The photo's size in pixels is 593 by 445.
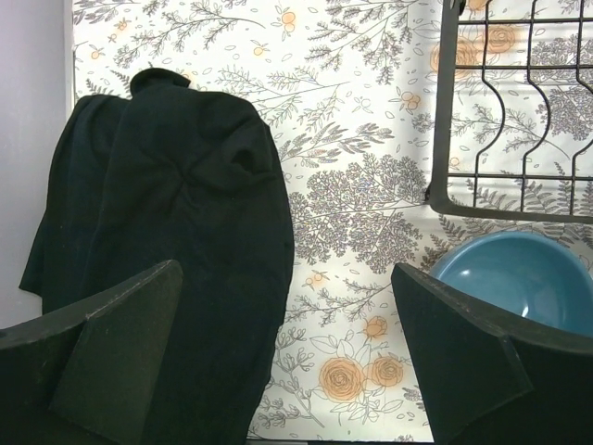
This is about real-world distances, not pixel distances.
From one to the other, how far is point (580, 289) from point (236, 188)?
258 millimetres

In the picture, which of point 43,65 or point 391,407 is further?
point 43,65

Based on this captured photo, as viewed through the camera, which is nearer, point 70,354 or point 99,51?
point 70,354

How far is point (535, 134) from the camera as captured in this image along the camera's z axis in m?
0.31

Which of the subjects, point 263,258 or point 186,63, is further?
point 186,63

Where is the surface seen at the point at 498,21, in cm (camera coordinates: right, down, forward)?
(18.4, -17.9, 31.5)

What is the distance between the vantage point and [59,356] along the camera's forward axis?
73 mm

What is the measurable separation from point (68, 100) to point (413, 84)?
1.208ft

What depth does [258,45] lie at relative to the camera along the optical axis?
0.35 metres

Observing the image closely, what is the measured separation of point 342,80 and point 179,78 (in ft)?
0.50

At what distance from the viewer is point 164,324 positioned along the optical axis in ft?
0.43

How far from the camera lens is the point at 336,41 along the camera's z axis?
0.34m

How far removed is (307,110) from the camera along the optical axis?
340 mm

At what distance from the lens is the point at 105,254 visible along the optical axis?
33.3cm

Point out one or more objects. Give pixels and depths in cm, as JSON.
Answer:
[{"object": "black cover", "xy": [177, 233], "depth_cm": 33.7}]

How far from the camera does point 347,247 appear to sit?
1.078ft

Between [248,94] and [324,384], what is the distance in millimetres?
280

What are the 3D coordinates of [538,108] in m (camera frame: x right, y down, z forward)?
(0.214, -0.101, 0.307)
